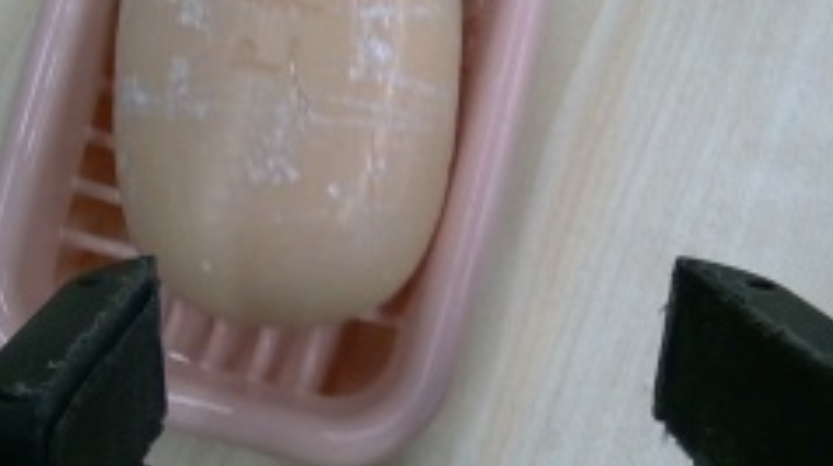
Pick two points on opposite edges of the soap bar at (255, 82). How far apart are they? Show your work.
Actual size: about 5.4 cm
Opposite edges: (117, 82), (456, 82)
Size in the image = 456 - 117 = 339 px
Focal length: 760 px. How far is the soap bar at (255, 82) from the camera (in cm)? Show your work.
Distance = focal length * actual size / size in the image = 760 * 5.4 / 339 = 12.1 cm
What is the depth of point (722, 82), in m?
0.159
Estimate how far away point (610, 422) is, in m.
0.155
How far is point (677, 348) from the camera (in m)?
0.095
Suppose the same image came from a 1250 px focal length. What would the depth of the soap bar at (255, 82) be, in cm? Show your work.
Distance = focal length * actual size / size in the image = 1250 * 5.4 / 339 = 19.9 cm
